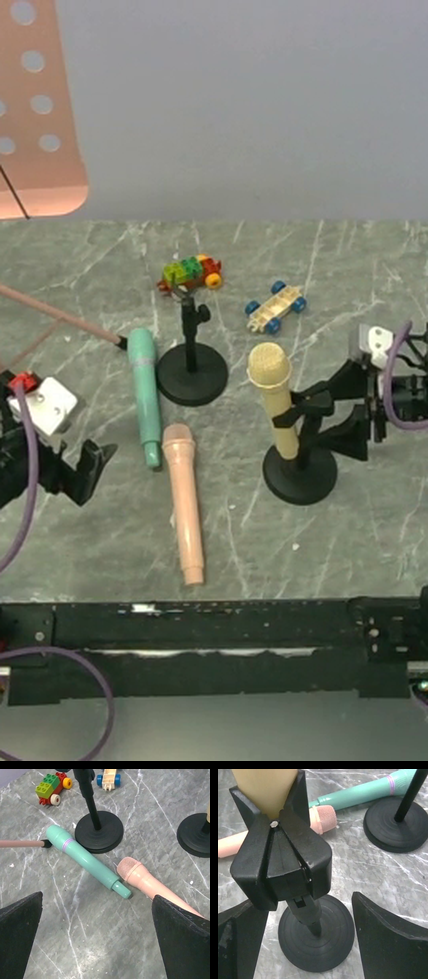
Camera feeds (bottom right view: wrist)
- How far do I need to slide sideways to line up with the pale yellow microphone at pixel <263, 788>?
- 2.1 centimetres left
- Distance the end effector must still advance to come level with the pale yellow microphone at pixel <263, 788>?
- approx. 1.1 centimetres
